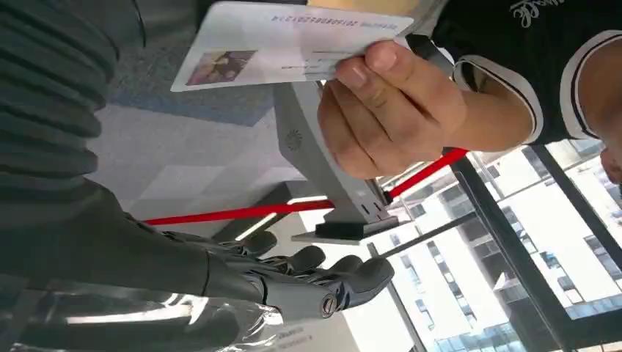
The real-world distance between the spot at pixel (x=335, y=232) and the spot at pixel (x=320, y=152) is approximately 0.35 m.
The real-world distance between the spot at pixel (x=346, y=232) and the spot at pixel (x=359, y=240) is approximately 0.13 m.
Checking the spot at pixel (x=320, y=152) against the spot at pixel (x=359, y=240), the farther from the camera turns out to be the spot at pixel (x=320, y=152).
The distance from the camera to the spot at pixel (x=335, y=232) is 1.23 m.
